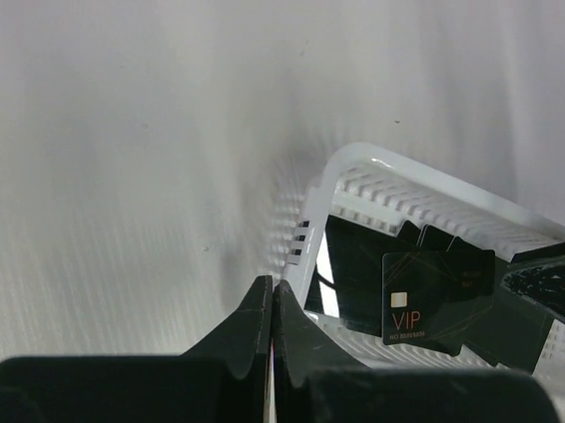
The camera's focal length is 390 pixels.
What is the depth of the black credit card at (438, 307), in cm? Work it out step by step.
Actual size ≈ 6.3 cm
Opposite edges: (438, 251), (438, 350)
Size in pixels = 350 - 251 = 99 px
Distance from the camera = focal length × actual size / size in pixels = 390 × 6.3 / 99 = 24.8 cm
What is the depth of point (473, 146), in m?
0.255
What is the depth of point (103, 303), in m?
0.179
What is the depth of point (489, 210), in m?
0.220
